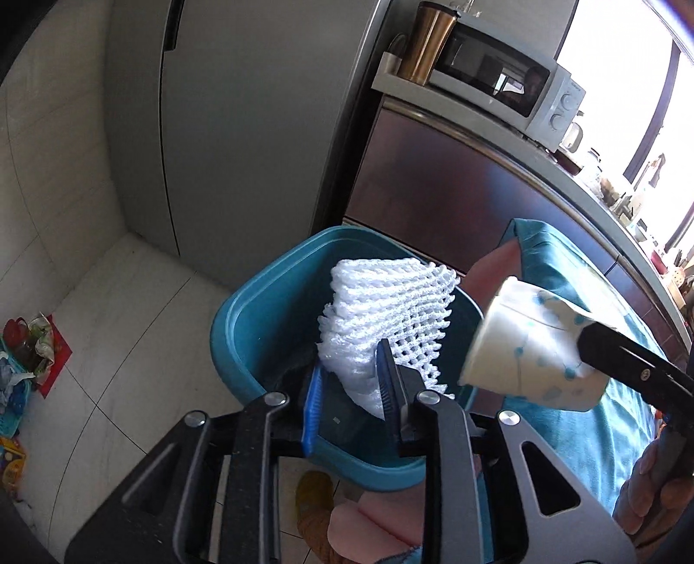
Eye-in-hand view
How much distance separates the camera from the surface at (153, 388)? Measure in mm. around 621 mm
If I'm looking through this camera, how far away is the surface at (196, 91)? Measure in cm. around 41.8 cm
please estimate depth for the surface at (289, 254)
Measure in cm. around 21.7 cm
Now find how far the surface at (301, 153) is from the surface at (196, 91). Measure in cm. around 31.7 cm
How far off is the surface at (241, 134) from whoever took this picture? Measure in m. around 0.477 m
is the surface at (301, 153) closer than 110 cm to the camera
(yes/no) yes
